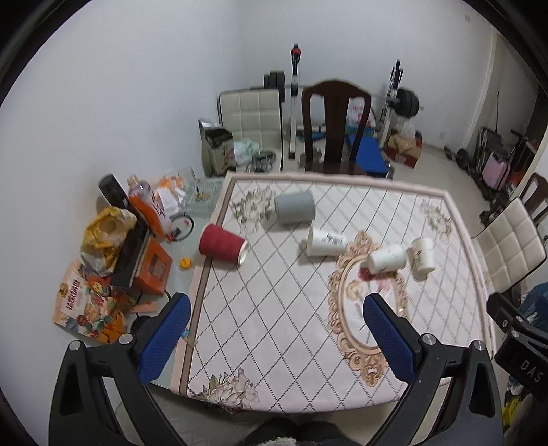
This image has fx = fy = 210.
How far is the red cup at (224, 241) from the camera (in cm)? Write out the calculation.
Real size ≈ 7.9 cm
Edges: (217, 260), (229, 231)
Size in pixels = sqrt((229 - 217)^2 + (260 - 231)^2) = 31 px
Distance from the camera = focal length * real size / size in pixels = 210 * 7.9 / 31 = 53.5 cm
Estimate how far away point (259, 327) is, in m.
0.445
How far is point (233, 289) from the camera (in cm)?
50.0
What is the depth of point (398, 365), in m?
0.070
